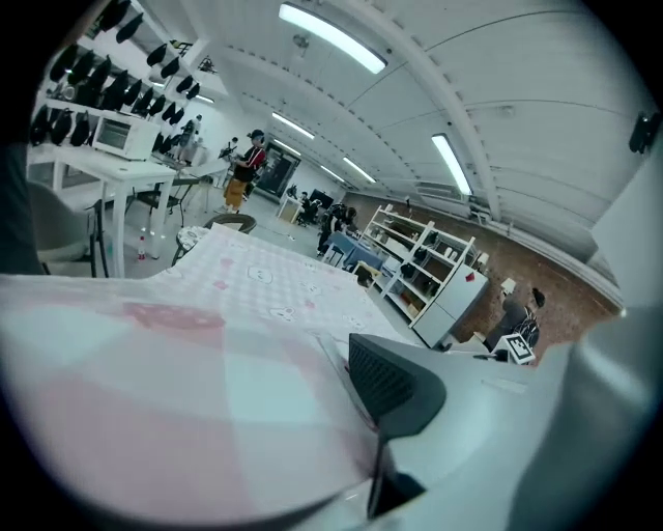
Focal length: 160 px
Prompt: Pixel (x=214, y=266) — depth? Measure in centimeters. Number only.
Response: 33.0

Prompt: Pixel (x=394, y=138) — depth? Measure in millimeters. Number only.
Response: 2396

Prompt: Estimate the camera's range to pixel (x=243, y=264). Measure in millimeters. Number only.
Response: 407

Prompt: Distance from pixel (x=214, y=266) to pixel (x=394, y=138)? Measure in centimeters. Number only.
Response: 342.3

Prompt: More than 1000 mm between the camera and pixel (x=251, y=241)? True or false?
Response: false

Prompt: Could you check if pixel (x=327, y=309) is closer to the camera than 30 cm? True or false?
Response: false

